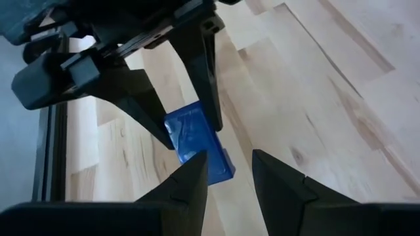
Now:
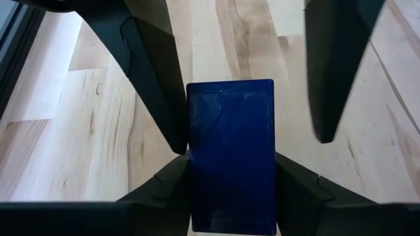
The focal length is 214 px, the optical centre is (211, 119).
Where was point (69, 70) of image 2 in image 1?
[98, 125]
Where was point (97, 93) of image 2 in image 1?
[122, 135]
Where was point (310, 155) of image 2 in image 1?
[280, 132]
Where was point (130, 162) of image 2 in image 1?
[159, 176]
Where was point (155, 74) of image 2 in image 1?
moved
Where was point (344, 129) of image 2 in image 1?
[301, 105]
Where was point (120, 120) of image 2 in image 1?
[143, 149]
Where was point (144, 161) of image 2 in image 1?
[168, 172]
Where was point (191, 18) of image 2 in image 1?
[171, 57]
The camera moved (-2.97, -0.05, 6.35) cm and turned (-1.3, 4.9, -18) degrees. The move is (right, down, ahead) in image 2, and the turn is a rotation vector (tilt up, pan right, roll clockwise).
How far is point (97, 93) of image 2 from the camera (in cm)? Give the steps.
In image 1: (122, 135)
Lens distortion: small
With the camera's turn undone = (122, 135) rotated by (1.3, -4.9, 18) degrees = (100, 98)
Disparity in y = 98 - 93 = 5 px, too small to triangulate
Estimated depth: about 20.3 cm
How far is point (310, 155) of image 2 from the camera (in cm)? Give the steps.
In image 1: (280, 132)
Lens distortion: small
With the camera's turn undone = (280, 132) rotated by (1.3, -4.9, 18) degrees = (254, 144)
Disparity in x = 254 - 310 = -56 px
Pixels from centre = 254 - 211 = 43 px
Depth = (focal length * move right - pixels from centre * move ahead) / disparity = (214 * (-2.97) - 43 * 6.35) / (-56) = (-635.58 - 273.05) / (-56) = -908.63 / (-56) = 16.2 cm
